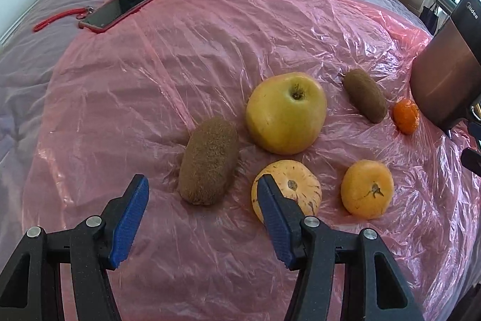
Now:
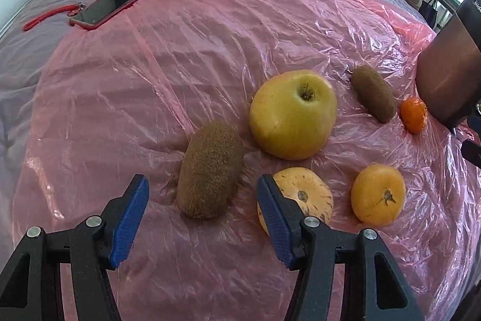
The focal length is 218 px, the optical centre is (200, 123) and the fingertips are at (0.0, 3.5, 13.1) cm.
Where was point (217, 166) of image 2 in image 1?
[215, 157]
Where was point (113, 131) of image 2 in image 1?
[121, 126]
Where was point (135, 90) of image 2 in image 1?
[142, 89]
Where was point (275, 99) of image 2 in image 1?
[268, 99]
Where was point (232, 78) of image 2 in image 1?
[231, 80]
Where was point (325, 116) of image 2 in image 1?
[314, 114]
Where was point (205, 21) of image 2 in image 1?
[206, 26]
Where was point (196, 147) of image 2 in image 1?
[196, 140]
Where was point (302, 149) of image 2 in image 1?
[293, 144]
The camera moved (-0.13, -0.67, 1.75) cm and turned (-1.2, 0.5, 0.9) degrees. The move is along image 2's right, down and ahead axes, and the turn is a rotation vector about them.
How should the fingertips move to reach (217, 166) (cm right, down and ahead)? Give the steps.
Match in image 1: (215, 157)
Lens distortion: small
With the camera's turn undone = (215, 157) rotated by (1.2, -0.5, -0.9) degrees = (214, 152)
Parallax in y = 152 - 166 = -14 px
Pixels from centre = 152 - 123 = 29 px
Depth = (focal length × move down - pixels from centre × move ahead) / parallax = (218 × (-0.67) - 29 × 1.75) / (-14) = (-146.06 - 50.75) / (-14) = -196.81 / (-14) = 14.1 cm
Right of the camera = (x - centre x) × depth / focal length = (217 - 200) × 14.1 / 218 = 1.1 cm
Down from the camera = (y - centre y) × depth / focal length = (166 - 123) × 14.1 / 218 = 2.8 cm
Offset = (right, down, depth) - fingertips = (1.1, 2.8, 14.1) - (0.0, 3.5, 13.1) = (1.1, -0.7, 1.0) cm
Would closing now pinch that exact spot? maybe
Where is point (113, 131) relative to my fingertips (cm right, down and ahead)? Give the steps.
Match in image 1: (121, 126)
Lens distortion: small
With the camera's turn undone = (121, 126) rotated by (1.2, -0.5, -0.9) degrees = (119, 123)
Parallax in y = 123 - 131 = -8 px, too small to triangulate
Depth ≈ 15.9 cm
Right of the camera ≈ -6.8 cm
Down from the camera ≈ 0.7 cm
Offset = (right, down, depth) - fingertips = (-6.8, 0.7, 15.9) - (0.0, 3.5, 13.1) = (-6.8, -2.8, 2.8) cm
Would closing now pinch that exact spot? no
